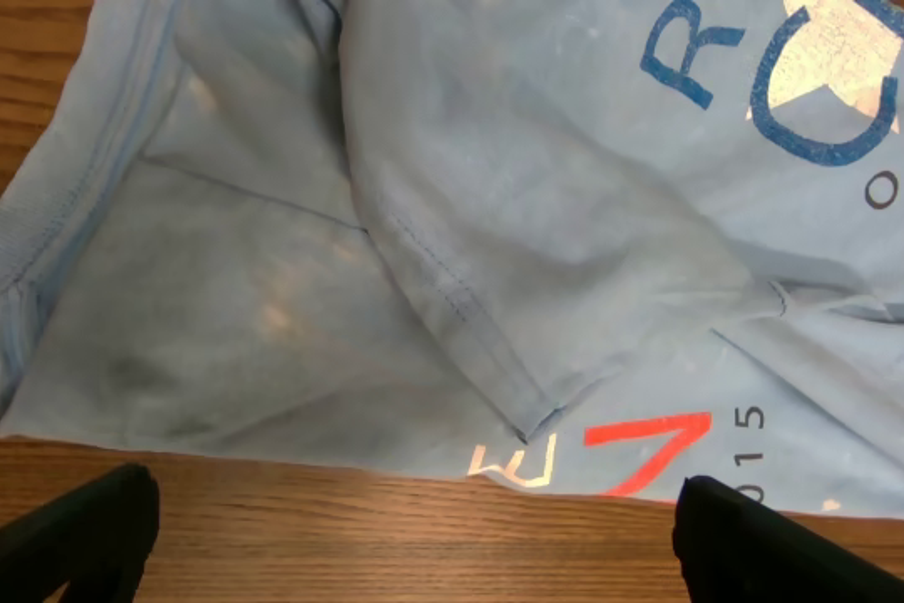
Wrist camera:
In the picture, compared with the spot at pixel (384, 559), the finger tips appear higher.
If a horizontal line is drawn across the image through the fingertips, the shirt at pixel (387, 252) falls above it.
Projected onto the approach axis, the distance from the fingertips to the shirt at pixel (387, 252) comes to 10.7 cm.
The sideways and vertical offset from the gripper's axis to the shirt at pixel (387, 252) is 1.1 cm to the left and 0.5 cm up.
